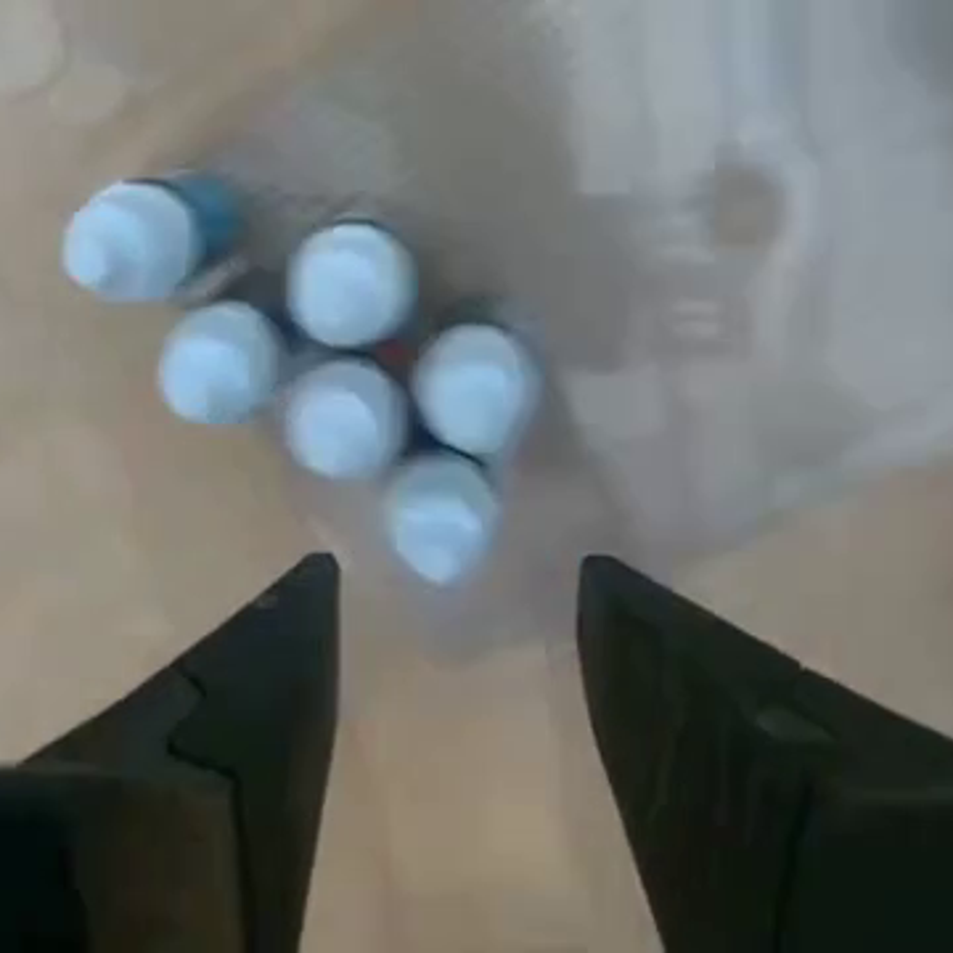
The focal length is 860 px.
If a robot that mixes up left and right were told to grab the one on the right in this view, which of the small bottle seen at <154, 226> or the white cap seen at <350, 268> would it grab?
The small bottle
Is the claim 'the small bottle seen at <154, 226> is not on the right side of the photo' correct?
Yes
